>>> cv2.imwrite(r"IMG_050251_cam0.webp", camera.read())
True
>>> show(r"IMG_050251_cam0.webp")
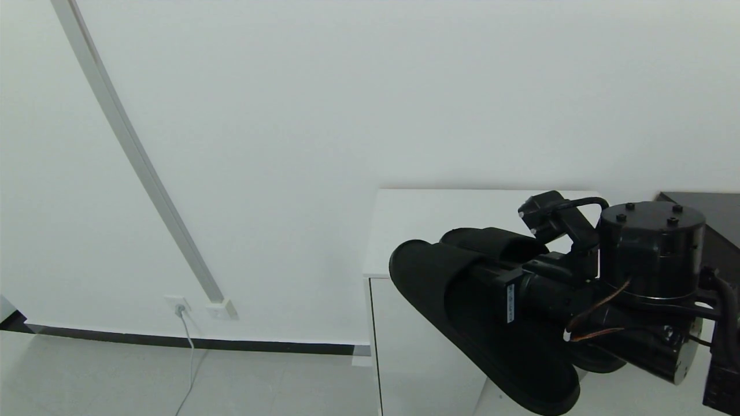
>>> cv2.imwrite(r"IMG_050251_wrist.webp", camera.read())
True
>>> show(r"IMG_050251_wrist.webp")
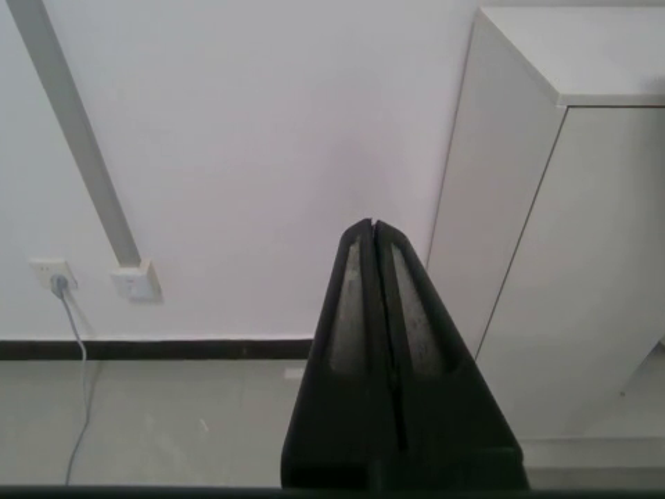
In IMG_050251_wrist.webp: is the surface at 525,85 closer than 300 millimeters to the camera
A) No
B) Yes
A) No
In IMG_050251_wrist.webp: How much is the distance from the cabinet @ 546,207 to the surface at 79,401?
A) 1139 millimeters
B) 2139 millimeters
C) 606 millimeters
A) 1139 millimeters
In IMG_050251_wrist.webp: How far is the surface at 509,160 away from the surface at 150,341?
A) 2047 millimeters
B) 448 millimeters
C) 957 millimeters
C) 957 millimeters
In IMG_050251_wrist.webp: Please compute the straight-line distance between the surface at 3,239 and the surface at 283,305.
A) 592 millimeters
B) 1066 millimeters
A) 592 millimeters
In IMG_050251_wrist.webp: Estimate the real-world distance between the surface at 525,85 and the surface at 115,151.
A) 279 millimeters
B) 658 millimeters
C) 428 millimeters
B) 658 millimeters
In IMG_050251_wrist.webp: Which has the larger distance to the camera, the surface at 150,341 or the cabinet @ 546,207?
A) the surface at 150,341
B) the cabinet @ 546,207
A) the surface at 150,341
